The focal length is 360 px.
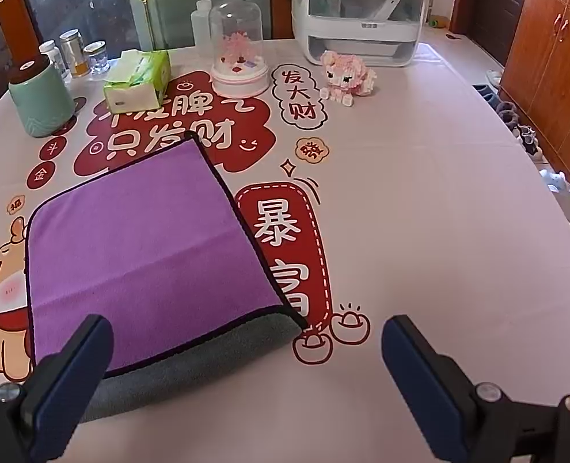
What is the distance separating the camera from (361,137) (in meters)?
0.537

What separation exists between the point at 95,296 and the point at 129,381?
0.381ft

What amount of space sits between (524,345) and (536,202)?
10.09 inches

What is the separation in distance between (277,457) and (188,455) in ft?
0.270

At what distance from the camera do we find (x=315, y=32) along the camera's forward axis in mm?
595

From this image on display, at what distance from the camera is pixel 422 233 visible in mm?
431

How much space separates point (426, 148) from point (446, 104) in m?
0.166

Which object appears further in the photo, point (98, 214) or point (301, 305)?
point (98, 214)

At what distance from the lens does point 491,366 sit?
1.072 feet

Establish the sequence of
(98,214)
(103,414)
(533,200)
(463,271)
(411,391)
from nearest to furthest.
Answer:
1. (411,391)
2. (103,414)
3. (463,271)
4. (98,214)
5. (533,200)

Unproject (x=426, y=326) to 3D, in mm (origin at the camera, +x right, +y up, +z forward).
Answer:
(157, -105, 357)

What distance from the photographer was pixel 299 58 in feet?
2.272

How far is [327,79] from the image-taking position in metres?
0.568

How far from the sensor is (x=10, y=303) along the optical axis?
0.343 metres

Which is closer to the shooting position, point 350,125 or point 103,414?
point 103,414

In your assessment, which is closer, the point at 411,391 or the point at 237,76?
the point at 411,391

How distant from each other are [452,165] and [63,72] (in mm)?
867

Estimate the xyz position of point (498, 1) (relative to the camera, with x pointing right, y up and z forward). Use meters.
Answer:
(1.930, 1.941, 2.151)

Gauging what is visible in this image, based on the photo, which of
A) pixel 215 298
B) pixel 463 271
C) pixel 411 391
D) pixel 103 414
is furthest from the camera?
pixel 463 271

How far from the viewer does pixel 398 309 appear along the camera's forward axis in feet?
1.212

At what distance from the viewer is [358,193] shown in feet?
1.531

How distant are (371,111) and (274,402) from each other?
48.9 centimetres

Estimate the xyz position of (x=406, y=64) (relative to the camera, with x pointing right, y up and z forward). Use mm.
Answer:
(276, 363, 683)
